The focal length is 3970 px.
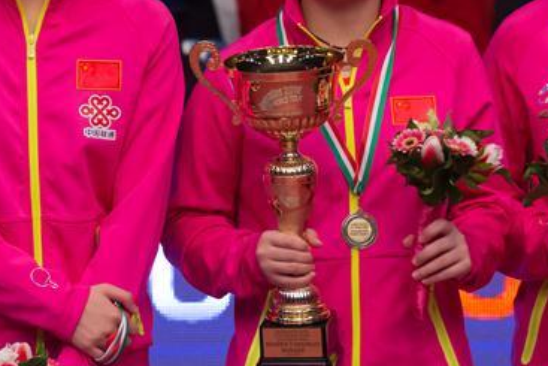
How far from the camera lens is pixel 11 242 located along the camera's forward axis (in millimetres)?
7916

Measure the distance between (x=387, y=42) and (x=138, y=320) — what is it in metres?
0.85

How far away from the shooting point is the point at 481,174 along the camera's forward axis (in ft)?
25.3

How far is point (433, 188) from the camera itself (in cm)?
766

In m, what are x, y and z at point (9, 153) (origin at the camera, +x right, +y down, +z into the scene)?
(-0.53, -0.06, 7.97)

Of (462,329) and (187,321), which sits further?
(187,321)

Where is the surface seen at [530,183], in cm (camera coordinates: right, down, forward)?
(54, 0, 838)

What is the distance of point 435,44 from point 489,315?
2330 millimetres

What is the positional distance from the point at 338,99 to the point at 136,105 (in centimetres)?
42

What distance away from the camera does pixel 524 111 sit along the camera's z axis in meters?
8.54

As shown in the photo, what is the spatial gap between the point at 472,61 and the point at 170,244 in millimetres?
746

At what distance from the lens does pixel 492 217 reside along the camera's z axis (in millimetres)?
8069

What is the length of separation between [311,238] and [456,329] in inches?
17.7

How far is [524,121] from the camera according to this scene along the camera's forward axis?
8.54 metres

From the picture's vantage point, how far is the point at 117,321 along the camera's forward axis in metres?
7.76

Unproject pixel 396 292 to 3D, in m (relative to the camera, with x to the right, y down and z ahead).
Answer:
(0.25, 0.22, 8.01)

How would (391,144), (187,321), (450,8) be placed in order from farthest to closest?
1. (450,8)
2. (187,321)
3. (391,144)

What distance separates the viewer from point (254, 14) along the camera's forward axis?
48.9ft

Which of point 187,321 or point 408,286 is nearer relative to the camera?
point 408,286

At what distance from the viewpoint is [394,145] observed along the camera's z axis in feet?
25.2

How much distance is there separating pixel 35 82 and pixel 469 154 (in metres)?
1.00

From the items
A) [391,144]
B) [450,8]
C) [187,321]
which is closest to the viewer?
[391,144]
